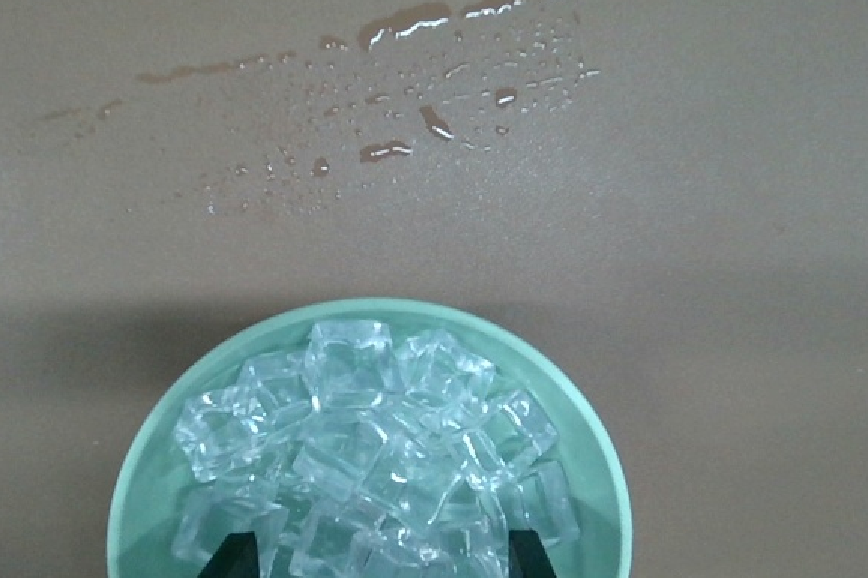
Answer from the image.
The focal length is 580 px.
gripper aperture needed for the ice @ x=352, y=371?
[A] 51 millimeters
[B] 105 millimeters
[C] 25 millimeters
[C]
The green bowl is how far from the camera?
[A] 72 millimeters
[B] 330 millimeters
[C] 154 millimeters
[C]
